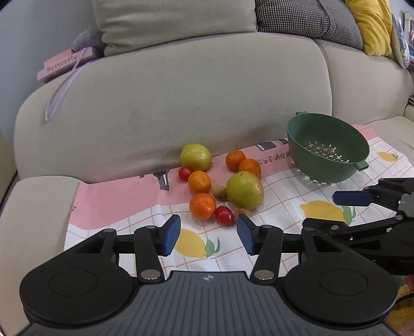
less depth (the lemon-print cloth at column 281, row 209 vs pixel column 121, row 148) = the lemon-print cloth at column 281, row 209
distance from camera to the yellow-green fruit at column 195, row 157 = 41 centimeters
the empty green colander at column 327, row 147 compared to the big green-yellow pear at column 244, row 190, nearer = the big green-yellow pear
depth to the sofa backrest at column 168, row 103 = 40 centimeters
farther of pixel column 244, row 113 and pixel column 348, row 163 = pixel column 244, row 113
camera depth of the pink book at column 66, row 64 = 36 centimeters
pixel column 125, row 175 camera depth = 44 centimeters
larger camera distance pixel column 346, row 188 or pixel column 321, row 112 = pixel column 321, row 112
